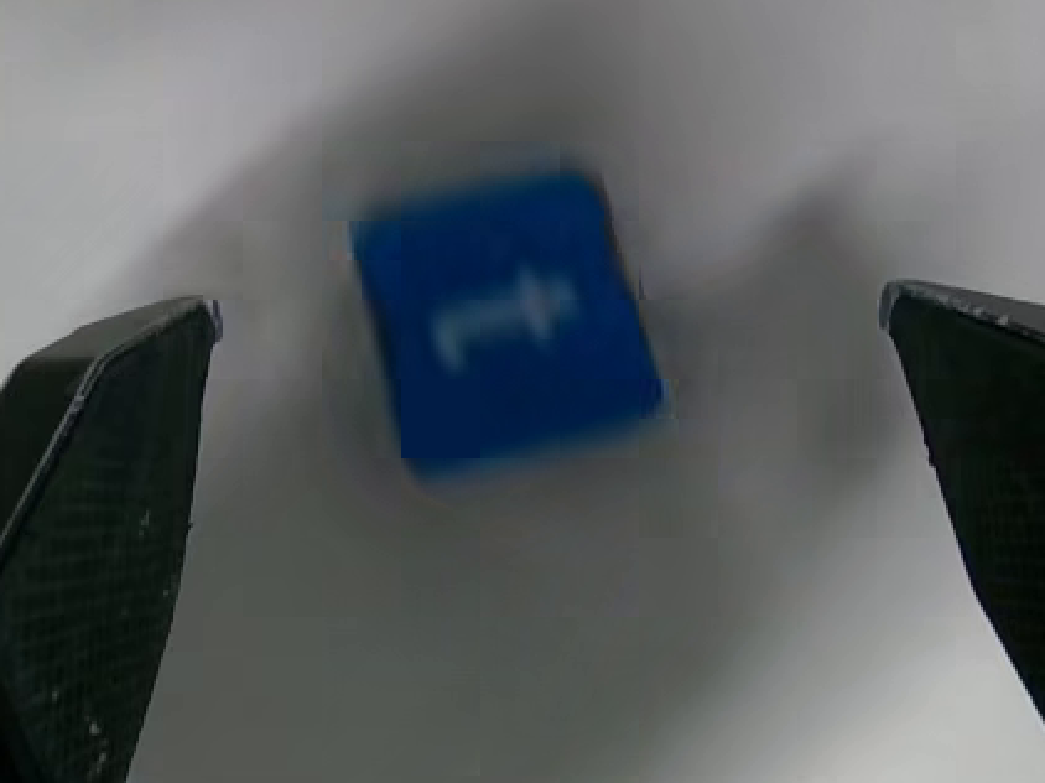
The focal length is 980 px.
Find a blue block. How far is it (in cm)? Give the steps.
Location: (516, 348)
Edges: (466, 191), (540, 448)
Apparent span = √((540 - 466)² + (448 - 191)²) = 267 px
Physical span ≈ 3.4 cm
Distance from the camera = focal length · physical span / apparent span = 980 · 3.4 / 267 = 12.5 cm
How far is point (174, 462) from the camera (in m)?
0.088
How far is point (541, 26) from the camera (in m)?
0.144
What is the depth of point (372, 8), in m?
0.143
